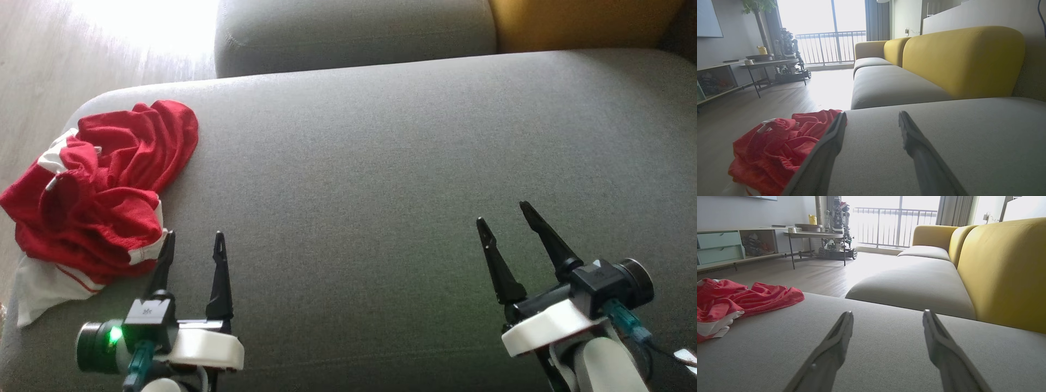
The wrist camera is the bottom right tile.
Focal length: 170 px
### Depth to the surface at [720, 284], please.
approx. 45.9 cm

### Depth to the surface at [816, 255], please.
approx. 338.4 cm

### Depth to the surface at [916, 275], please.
approx. 95.4 cm

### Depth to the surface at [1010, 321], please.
approx. 55.6 cm

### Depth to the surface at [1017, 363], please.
approx. 30.7 cm

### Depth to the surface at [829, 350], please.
approx. 8.0 cm

